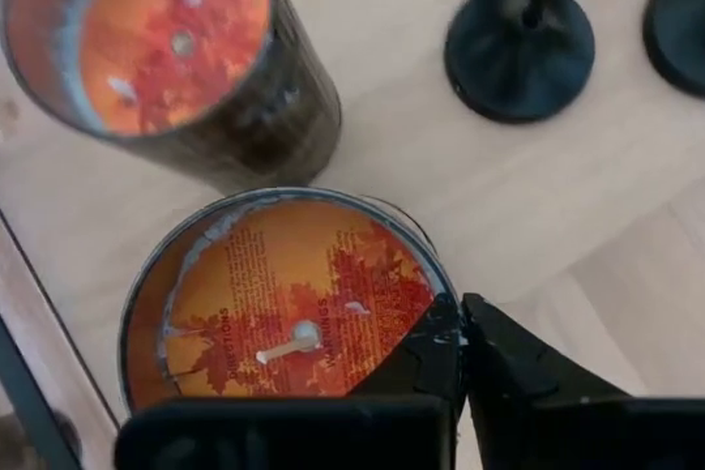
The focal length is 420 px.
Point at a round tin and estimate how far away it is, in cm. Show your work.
Pixel: (295, 276)
Endpoints: (126, 305), (448, 281)
Apparent size = sqrt((448 - 126)**2 + (305 - 281)**2) = 323 px
True size ~ 8.5 cm
Depth = focal length * true size / apparent size = 420 * 8.5 / 323 = 11.1 cm
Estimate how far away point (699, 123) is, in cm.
19.4
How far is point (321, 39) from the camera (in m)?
0.205
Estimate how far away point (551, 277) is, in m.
0.190
